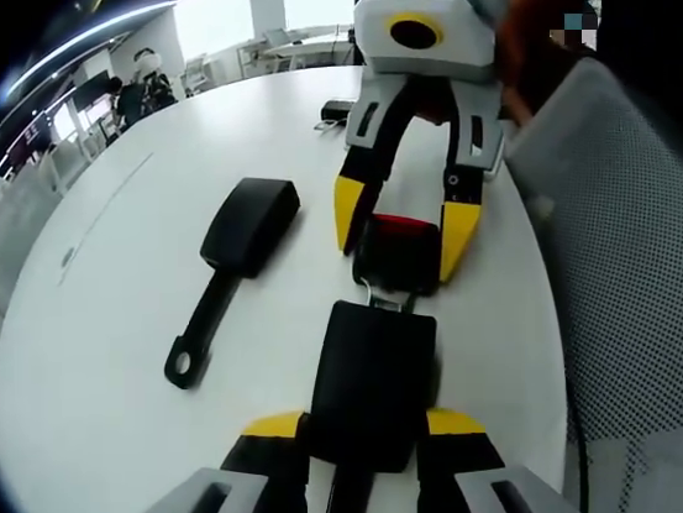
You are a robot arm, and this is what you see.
In terms of depth, which comes first from the camera: the point at <237, 197> or the point at <542, 412>? -> The point at <542, 412>.
Depth reading at the point at <439, 174>? [centimeters] -> 22.8 cm.
Find the real distance, not the image one, between the point at <237, 197> and the point at <190, 242>. [centimeters] -> 6.6 cm.
